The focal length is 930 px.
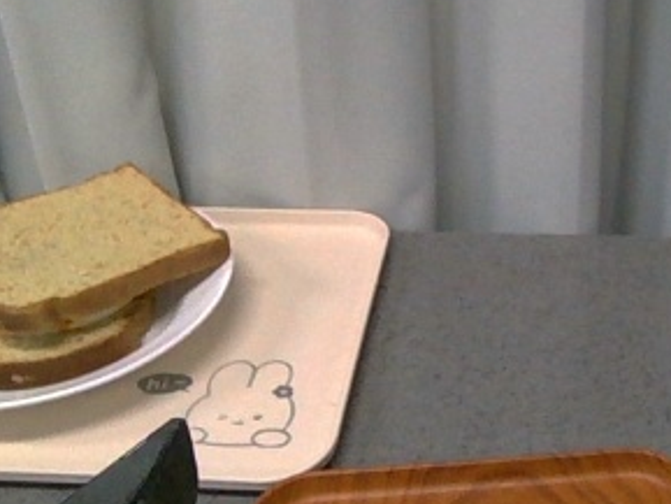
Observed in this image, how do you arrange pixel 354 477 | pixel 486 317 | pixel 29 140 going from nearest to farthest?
1. pixel 354 477
2. pixel 486 317
3. pixel 29 140

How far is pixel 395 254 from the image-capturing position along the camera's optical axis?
671 mm

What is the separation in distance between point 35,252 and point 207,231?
3.77 inches

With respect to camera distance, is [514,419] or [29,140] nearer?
[514,419]

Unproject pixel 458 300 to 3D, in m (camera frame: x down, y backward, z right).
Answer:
(0.032, -0.614, 0.083)

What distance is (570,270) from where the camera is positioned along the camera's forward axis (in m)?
0.634

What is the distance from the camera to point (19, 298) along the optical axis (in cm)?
52.8

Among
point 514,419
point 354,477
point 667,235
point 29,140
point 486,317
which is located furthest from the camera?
point 29,140

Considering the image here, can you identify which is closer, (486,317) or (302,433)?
(302,433)

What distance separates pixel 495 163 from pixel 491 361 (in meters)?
0.174

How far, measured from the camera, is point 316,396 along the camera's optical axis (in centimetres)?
53.8

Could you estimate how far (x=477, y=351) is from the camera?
563mm

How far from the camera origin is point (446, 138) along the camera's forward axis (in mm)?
671

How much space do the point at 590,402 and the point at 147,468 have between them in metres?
0.454

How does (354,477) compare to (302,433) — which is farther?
(302,433)

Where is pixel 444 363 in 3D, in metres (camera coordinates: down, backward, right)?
(0.067, -0.558, 0.067)

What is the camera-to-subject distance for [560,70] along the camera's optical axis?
2.002 ft

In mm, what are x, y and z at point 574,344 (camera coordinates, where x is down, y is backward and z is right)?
(58, -560, 148)

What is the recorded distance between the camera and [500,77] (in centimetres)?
62.7

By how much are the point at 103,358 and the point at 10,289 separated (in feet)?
0.205

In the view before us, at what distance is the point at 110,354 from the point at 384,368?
156 millimetres

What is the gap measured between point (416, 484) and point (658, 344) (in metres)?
0.188

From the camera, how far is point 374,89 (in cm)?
64.2
